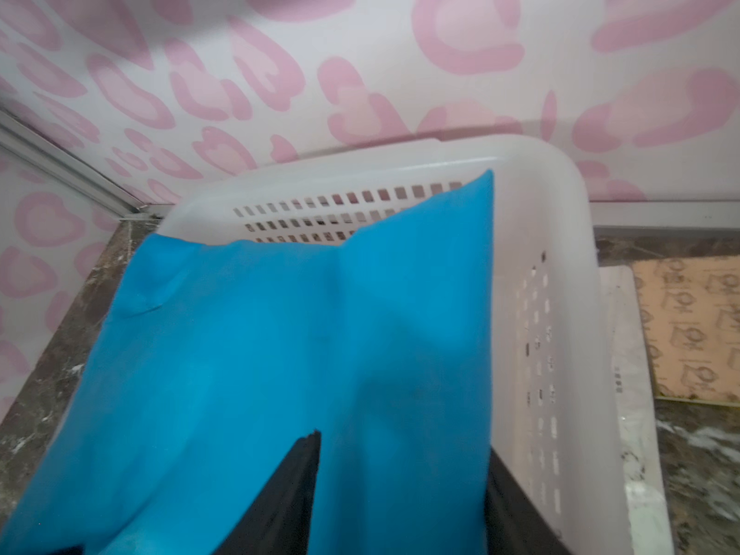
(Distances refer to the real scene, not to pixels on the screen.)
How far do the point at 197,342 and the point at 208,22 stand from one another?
0.648 ft

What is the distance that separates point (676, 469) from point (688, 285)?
0.309 feet

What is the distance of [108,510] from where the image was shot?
0.477 ft

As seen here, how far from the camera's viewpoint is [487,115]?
0.208 m

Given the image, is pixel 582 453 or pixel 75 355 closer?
pixel 582 453

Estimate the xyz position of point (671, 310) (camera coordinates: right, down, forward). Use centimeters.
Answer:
(17.4, 1.8, 17.2)

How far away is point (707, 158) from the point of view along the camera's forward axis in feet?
0.613

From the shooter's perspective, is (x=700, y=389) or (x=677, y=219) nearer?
(x=700, y=389)

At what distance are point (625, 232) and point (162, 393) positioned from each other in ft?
0.983

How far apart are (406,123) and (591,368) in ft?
0.648

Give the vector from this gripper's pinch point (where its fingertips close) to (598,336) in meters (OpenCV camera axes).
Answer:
(0.070, -0.033, 0.003)

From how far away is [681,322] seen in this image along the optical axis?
168mm

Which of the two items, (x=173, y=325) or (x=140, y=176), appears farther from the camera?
(x=140, y=176)

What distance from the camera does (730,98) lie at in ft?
0.516

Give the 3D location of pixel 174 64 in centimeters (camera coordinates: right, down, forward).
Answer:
(-15.4, -15.8, 25.3)

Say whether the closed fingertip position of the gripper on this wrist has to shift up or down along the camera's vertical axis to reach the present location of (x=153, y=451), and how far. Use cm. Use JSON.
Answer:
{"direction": "down", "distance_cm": 2.8}

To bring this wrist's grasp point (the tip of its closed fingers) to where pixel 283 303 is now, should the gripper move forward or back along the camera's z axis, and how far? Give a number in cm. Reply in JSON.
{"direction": "forward", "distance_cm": 7.1}

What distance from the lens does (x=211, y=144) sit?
327mm

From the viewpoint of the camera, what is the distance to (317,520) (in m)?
0.091

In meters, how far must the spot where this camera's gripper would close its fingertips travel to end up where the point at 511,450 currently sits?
0.118

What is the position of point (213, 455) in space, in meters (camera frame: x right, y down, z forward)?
(-0.072, 0.077, 0.147)

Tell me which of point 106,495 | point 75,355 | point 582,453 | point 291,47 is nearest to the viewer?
point 582,453

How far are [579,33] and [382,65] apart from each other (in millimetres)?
110

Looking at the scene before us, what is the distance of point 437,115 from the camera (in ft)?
0.720

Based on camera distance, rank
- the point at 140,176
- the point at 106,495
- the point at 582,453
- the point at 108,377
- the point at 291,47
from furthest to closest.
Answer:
the point at 140,176
the point at 291,47
the point at 108,377
the point at 106,495
the point at 582,453

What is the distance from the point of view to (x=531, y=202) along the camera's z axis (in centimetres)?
14.4

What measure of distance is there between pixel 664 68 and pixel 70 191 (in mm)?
670
